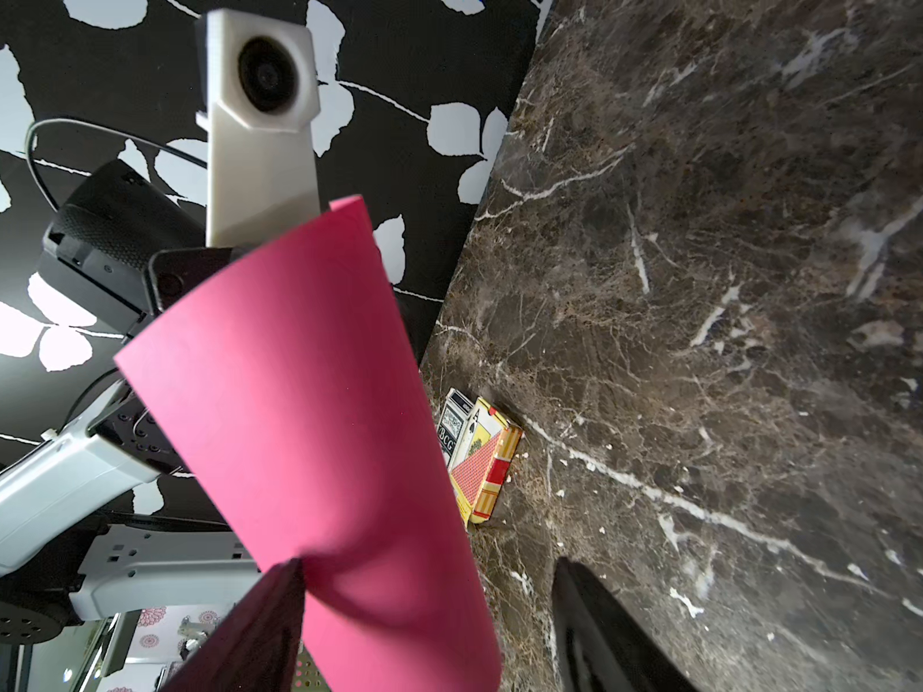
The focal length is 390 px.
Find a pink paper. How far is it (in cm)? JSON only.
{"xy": [271, 373], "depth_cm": 7.9}
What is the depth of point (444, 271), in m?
0.679
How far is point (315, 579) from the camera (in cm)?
9.4
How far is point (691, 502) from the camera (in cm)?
22.3
